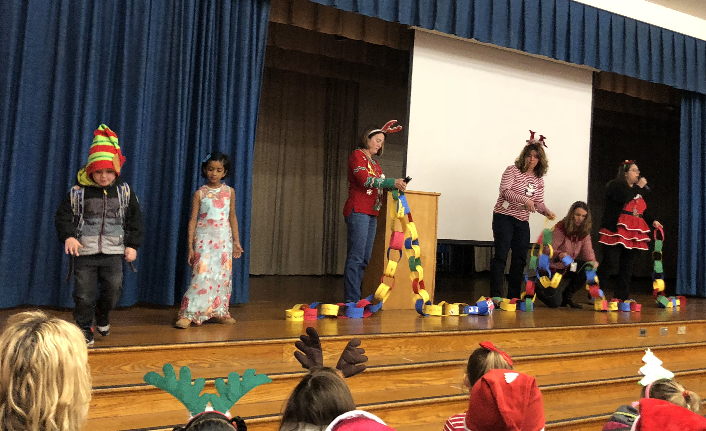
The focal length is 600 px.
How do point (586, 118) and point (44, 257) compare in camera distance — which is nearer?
point (44, 257)

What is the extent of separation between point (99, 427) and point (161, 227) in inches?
77.9

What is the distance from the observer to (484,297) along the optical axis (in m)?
4.75

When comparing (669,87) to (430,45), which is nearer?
(430,45)

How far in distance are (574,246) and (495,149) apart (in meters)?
1.14

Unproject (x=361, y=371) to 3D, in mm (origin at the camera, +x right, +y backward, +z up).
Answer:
(22, -1584, -409)

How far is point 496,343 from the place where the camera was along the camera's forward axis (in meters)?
3.66

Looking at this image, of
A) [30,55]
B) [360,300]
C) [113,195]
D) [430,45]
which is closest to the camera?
[113,195]

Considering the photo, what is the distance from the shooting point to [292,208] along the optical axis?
24.1 ft

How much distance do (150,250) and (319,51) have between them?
2736 millimetres

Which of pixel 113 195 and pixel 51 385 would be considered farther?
pixel 113 195

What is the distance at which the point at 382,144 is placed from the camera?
4297 mm

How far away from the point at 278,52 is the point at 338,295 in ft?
9.06

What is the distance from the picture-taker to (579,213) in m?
5.03

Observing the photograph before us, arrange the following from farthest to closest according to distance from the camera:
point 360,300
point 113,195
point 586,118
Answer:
point 586,118 → point 360,300 → point 113,195

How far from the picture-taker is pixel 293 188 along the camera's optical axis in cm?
735

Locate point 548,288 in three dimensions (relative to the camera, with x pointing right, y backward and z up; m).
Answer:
(1.67, -5.14, -0.62)

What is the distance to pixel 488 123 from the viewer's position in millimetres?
5516

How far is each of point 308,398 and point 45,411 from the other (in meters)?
0.49

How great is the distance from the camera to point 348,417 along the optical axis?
115cm

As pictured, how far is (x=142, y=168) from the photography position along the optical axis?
3.95 meters

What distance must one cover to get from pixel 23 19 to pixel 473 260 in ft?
21.6

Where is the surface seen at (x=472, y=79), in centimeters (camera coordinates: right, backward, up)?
(107, -540, 121)
